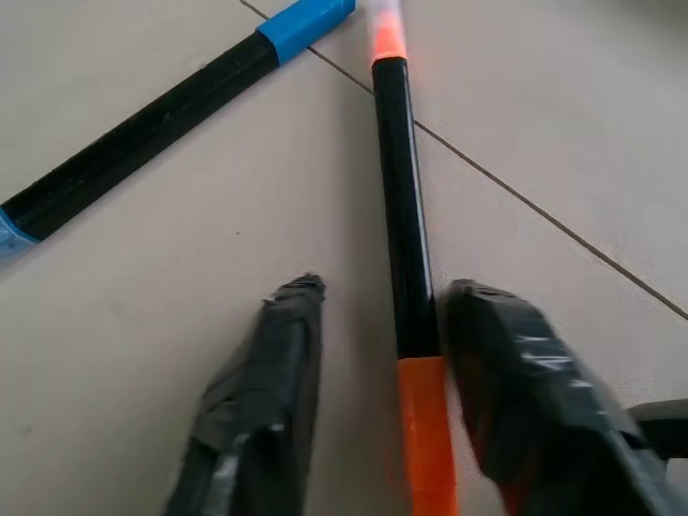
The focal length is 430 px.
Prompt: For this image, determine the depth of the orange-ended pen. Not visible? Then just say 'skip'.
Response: Approximately 4.0 inches.

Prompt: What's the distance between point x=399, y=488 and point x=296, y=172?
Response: Approximately 3.1 inches.

